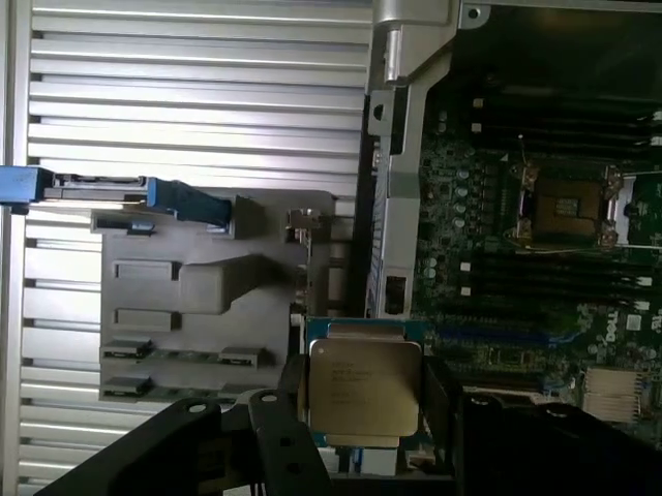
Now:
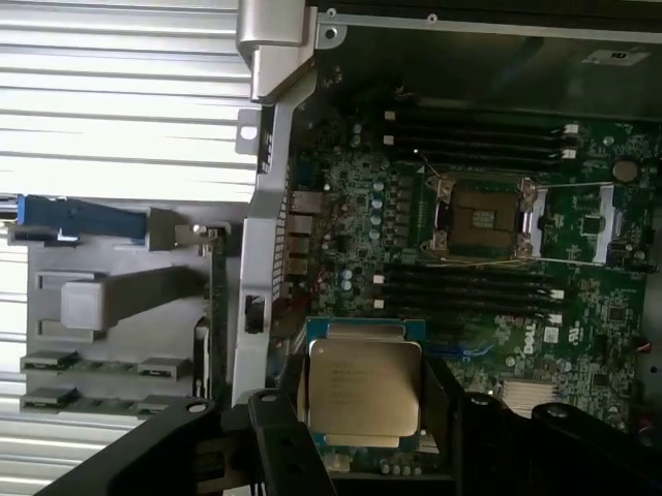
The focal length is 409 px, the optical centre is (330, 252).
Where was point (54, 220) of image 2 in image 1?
[172, 204]
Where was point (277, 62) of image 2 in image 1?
[419, 42]
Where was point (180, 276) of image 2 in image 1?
[259, 264]
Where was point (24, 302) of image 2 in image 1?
[97, 291]
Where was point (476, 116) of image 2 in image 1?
[560, 103]
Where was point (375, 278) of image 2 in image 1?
[463, 265]
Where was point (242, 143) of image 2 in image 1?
[376, 123]
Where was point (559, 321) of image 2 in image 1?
[646, 309]
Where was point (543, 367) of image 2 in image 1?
[625, 354]
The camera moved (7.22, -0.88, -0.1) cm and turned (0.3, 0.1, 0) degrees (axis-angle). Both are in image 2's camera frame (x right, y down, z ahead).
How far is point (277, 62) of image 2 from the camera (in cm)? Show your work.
Same point in image 1: (419, 42)
Lens distortion: small
With the camera's turn undone = (419, 42) rotated by (-0.3, -0.1, 0) degrees = (418, 45)
Parallax in x = 418 − 277 = 141 px
Pixels from centre = 418 − 330 = 88 px
Depth = (focal length × move right − pixels from centre × move ahead) / parallax = (409 × 7.22 − 88 × (-0.1)) / 141 = (2952.98 − (-8.8)) / 141 = 2961.78 / 141 = 21.0 cm
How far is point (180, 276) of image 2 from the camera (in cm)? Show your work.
Same point in image 1: (259, 264)
Lens distortion: small
With the camera's turn undone = (259, 264) rotated by (-0.3, -0.1, 0) degrees = (258, 266)
Parallax in x = 258 − 180 = 78 px
Pixels from centre = 258 − 330 = -72 px
Depth = (focal length × move right − pixels from centre × move ahead) / parallax = (409 × 7.22 − (-72) × (-0.1)) / 78 = (2952.98 − 7.2) / 78 = 2945.78 / 78 = 37.8 cm
